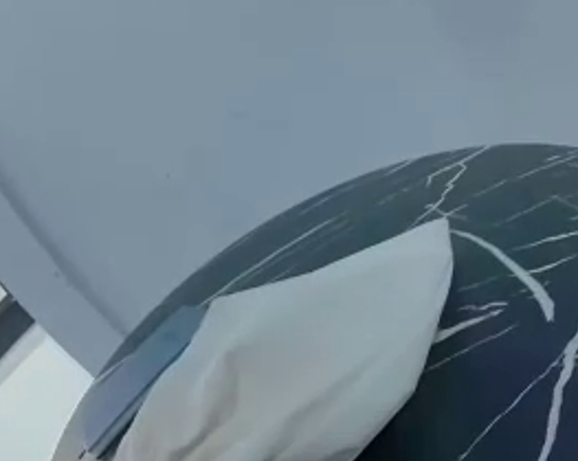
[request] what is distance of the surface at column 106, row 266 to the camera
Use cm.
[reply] 70.9 cm
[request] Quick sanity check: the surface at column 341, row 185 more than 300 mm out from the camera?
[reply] yep
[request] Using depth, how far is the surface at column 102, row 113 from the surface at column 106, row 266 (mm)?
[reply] 331 mm
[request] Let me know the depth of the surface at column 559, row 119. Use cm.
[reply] 59.3 cm
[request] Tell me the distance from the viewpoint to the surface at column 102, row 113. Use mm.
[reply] 737 mm
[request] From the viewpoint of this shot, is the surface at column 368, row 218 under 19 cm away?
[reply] nope
